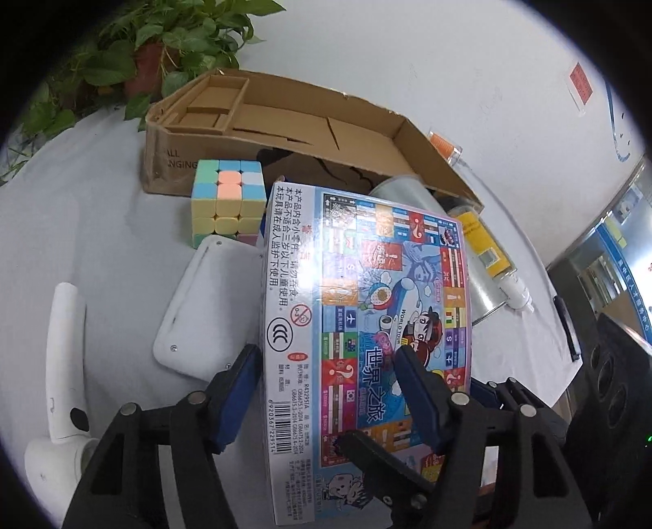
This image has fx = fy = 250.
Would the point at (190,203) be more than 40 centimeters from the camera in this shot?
No.
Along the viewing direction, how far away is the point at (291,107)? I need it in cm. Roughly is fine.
Approx. 43 centimeters.
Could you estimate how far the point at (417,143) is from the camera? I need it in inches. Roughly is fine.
Approx. 18 inches.
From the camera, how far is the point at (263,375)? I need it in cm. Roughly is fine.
Approx. 10 centimeters.
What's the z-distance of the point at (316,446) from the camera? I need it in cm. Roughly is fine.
Approx. 9 centimeters.
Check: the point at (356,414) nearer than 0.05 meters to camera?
No.
